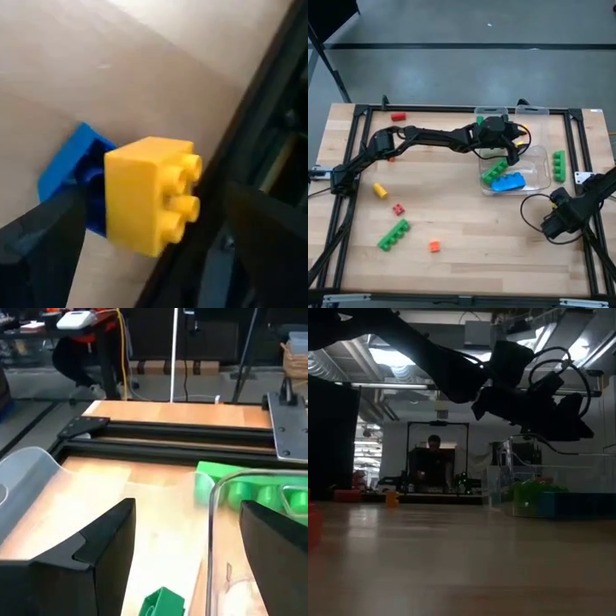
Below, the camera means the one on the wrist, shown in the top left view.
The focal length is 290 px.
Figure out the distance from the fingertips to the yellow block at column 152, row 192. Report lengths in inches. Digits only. 0.9
